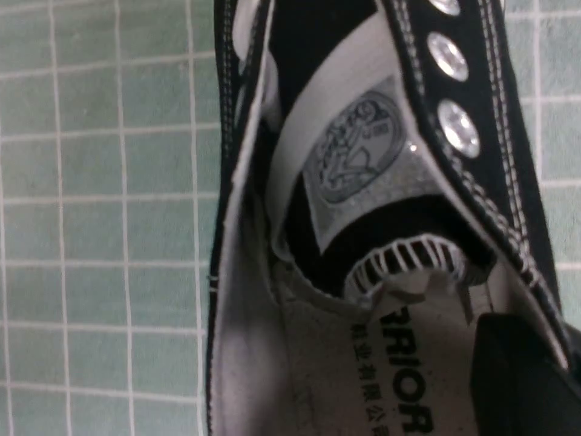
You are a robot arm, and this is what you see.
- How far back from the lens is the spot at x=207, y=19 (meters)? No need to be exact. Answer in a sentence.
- The camera sees the spot at x=207, y=19 at a depth of 0.32 meters.
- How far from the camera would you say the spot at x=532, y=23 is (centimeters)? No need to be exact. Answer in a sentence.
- The depth of the spot at x=532, y=23 is 27 centimeters.
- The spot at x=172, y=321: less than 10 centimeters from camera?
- No
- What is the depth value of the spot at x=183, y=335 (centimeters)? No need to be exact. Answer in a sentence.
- From the lens, the spot at x=183, y=335 is about 34 centimeters away.
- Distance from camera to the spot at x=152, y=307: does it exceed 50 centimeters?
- No
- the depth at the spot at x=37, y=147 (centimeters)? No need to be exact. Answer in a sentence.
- Looking through the camera, the spot at x=37, y=147 is about 37 centimeters away.
